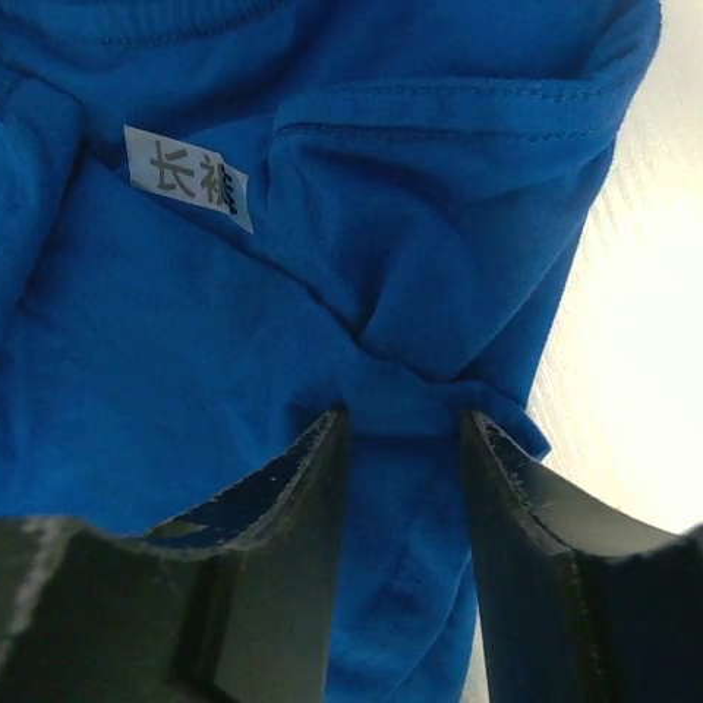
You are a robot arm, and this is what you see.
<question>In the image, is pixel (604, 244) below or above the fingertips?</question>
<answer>above</answer>
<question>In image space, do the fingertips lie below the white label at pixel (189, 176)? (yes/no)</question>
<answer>yes</answer>
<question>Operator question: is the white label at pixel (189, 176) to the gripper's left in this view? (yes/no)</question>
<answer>yes</answer>
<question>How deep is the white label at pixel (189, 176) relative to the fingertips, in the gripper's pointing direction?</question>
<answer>0.056 meters</answer>
